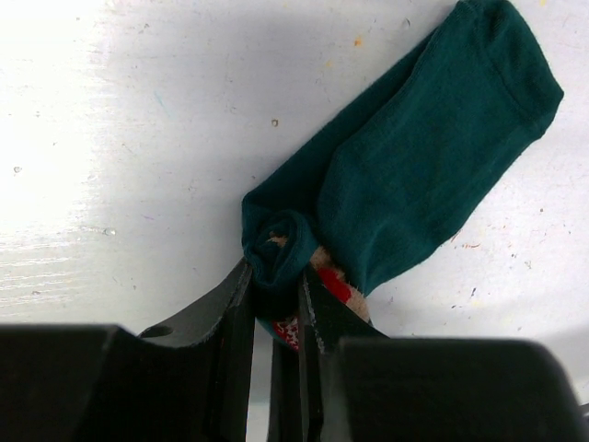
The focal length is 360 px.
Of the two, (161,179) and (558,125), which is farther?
(558,125)

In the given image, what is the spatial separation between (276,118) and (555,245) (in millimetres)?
211

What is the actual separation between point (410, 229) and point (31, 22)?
0.542 feet

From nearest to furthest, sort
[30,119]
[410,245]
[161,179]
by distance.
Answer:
[30,119] → [161,179] → [410,245]

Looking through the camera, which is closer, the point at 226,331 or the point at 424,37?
the point at 226,331

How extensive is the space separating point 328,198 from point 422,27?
0.077m

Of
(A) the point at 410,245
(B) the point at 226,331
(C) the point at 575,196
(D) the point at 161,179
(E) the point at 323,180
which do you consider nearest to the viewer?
(B) the point at 226,331

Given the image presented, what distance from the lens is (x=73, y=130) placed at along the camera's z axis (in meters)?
0.116

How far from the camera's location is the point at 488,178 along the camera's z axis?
180mm

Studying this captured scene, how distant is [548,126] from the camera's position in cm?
17.4

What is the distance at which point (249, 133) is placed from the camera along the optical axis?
0.136 meters

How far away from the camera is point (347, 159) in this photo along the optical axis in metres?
0.152

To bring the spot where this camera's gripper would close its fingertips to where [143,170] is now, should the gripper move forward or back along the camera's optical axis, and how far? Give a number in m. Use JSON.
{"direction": "back", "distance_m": 0.020}

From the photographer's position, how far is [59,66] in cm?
10.8

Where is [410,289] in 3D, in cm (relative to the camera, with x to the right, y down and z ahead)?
(6.7, 3.8, 20.6)

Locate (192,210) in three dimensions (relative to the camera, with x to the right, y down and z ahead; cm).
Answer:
(-4.0, -0.5, 14.2)

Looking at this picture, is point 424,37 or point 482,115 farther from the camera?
point 482,115

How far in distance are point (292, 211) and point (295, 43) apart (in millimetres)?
62

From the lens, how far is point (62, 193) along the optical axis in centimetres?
12.4

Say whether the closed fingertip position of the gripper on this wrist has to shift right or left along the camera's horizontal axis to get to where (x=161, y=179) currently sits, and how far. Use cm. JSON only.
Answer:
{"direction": "left", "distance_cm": 4.3}

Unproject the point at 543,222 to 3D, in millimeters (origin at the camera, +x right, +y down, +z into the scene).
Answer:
(154, -1, 220)

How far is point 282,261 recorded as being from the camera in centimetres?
13.2

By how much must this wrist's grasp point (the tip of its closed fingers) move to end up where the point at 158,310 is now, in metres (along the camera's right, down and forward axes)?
(-0.053, 0.020, 0.007)

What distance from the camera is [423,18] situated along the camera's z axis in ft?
0.456

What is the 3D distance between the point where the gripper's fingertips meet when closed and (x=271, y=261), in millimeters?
16

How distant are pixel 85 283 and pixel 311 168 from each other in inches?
3.98

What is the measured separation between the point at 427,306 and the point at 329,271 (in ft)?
0.317
